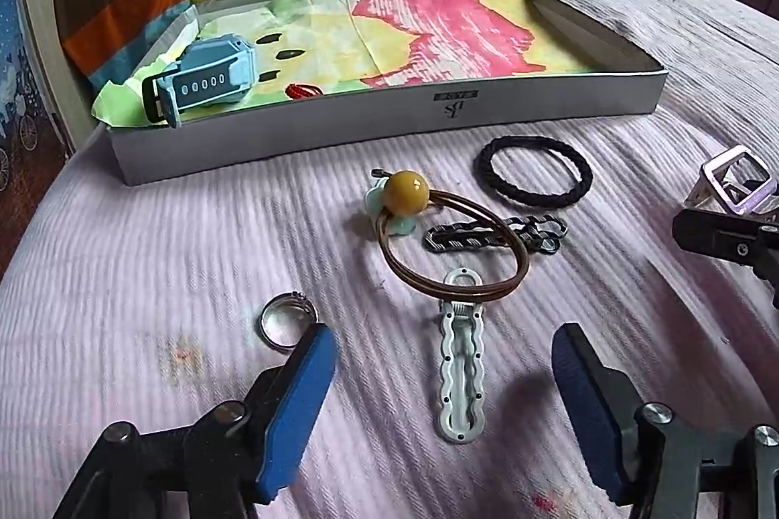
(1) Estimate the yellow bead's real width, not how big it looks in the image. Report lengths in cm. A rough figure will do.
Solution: roughly 2 centimetres
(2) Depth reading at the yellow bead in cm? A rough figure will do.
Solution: Roughly 15 centimetres from the viewpoint.
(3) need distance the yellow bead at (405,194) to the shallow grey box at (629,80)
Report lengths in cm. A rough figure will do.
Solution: About 17 centimetres.
